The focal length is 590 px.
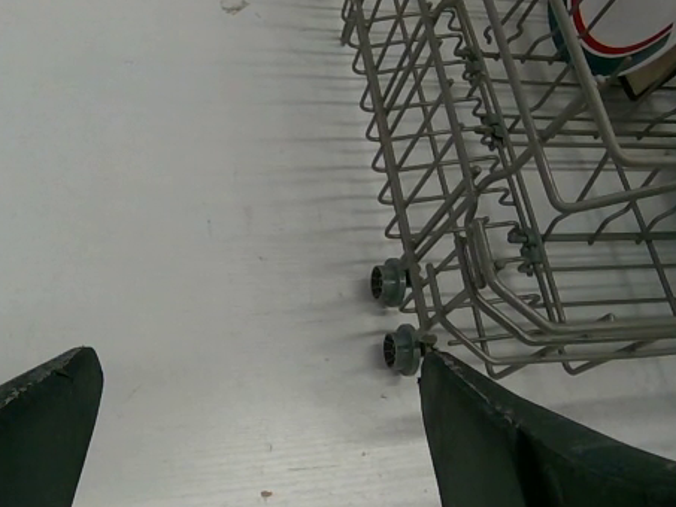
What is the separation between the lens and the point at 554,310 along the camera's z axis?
45.8 cm

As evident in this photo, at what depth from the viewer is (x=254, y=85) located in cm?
51.7

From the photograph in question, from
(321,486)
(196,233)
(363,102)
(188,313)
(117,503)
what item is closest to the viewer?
(117,503)

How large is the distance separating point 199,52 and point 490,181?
322mm

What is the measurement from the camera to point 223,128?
487 mm

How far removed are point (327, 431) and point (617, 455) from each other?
323 mm

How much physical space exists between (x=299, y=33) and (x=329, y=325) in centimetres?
29.1

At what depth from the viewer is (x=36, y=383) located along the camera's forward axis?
4.24 inches

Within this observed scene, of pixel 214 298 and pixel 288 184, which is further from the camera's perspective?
pixel 288 184

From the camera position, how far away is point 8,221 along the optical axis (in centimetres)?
40.3

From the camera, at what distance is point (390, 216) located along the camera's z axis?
486mm

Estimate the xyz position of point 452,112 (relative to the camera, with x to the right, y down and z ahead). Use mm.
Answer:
(63, -77, 338)

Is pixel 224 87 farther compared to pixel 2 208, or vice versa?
pixel 224 87

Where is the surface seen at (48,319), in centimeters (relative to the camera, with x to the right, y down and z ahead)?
(-19.6, 4.5, 37.7)

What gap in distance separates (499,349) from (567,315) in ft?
0.233

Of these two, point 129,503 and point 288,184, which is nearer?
point 129,503

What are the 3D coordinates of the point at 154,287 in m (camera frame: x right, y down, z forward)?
(-0.131, 0.024, 0.407)

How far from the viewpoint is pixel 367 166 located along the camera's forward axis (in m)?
0.506

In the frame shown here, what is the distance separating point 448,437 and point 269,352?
290 mm

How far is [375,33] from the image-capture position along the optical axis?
58.1 centimetres

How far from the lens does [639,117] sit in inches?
23.43

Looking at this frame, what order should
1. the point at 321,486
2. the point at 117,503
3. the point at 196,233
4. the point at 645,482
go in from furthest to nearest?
the point at 196,233 > the point at 321,486 > the point at 117,503 > the point at 645,482

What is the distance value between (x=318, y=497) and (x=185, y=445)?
0.301 ft
